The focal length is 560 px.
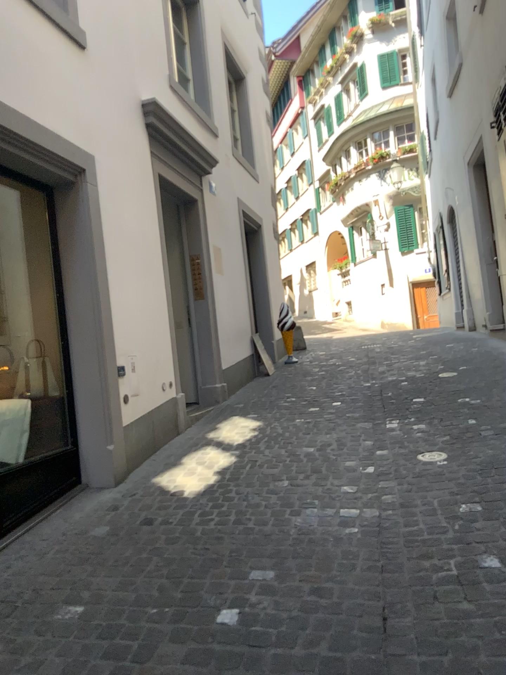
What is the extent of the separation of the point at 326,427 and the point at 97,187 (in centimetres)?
258

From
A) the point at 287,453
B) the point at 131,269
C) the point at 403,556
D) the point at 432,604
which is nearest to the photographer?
the point at 432,604

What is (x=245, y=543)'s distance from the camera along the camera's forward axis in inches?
106

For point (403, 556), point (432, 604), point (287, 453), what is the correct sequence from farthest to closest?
point (287, 453) > point (403, 556) > point (432, 604)

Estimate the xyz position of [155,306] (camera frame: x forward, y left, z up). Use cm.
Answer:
(483, 85, 26)

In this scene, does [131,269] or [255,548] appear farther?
[131,269]

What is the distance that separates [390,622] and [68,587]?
1.39m

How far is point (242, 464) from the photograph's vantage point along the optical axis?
3908mm

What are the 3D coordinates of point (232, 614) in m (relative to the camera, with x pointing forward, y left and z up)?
(2.14, 0.08, -1.06)

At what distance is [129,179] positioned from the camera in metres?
4.54

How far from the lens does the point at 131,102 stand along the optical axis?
4758mm

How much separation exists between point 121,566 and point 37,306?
210cm

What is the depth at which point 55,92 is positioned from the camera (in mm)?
3545

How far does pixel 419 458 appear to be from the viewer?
3568 mm

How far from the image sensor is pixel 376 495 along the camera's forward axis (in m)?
3.10

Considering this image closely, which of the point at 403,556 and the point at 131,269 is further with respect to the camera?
the point at 131,269

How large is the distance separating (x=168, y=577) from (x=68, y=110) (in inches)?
116

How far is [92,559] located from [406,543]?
1.49 meters

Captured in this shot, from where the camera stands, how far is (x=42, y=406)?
11.8 ft

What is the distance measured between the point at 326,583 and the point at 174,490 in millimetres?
1462

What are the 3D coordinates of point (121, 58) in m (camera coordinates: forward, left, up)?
(4.66, 1.11, 2.31)

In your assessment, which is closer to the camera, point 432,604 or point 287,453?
point 432,604

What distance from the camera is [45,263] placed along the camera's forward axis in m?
4.04
